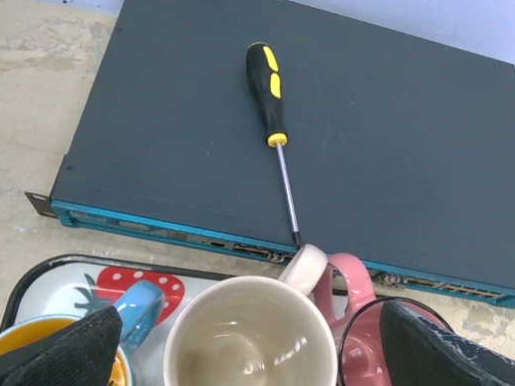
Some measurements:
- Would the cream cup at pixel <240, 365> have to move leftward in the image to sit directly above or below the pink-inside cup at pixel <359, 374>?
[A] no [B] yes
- [A] no
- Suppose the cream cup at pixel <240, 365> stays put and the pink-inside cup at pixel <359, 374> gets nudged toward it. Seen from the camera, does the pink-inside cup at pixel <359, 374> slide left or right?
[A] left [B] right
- [A] left
